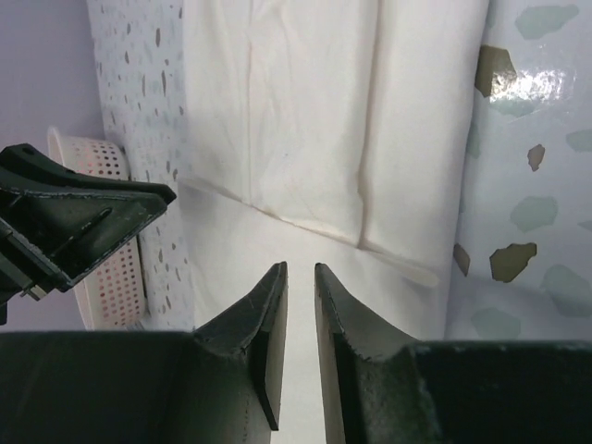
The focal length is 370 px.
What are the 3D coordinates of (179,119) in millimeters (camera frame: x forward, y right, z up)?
(366, -125, 109)

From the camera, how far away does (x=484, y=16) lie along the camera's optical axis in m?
0.127

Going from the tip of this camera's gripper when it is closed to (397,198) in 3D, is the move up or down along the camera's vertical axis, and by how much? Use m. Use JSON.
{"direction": "up", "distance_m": 0.032}

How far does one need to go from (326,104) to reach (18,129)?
657mm

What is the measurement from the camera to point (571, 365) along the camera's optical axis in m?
0.032

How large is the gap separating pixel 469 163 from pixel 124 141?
55.1 centimetres

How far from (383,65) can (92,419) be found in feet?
0.558

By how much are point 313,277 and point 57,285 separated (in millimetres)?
167

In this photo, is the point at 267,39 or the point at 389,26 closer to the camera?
the point at 389,26

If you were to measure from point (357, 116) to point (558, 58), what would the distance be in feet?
0.284

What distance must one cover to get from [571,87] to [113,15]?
0.570 meters

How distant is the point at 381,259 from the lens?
0.184m

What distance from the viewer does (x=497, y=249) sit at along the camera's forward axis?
138 millimetres

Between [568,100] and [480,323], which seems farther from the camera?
[480,323]

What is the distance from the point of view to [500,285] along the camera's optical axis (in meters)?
0.139

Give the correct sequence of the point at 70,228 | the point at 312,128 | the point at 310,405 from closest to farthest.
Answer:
the point at 312,128, the point at 70,228, the point at 310,405

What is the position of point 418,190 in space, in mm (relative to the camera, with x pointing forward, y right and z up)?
(162, 51, 17)

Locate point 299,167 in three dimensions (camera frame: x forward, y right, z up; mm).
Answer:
(226, -3, 37)

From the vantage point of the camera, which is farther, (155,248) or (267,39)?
(155,248)

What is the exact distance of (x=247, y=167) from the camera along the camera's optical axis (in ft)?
0.906

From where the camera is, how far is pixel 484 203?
139mm

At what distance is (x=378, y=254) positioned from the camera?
18.7 centimetres

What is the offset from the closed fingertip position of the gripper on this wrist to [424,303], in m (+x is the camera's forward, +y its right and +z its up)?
(0.017, 0.057, -0.017)

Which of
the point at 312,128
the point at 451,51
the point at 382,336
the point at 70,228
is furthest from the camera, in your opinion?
the point at 70,228

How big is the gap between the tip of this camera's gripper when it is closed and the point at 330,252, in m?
0.068

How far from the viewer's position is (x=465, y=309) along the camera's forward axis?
15.3cm

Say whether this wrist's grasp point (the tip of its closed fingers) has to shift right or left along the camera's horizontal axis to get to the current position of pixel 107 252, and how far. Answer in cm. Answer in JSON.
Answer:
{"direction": "left", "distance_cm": 12.9}
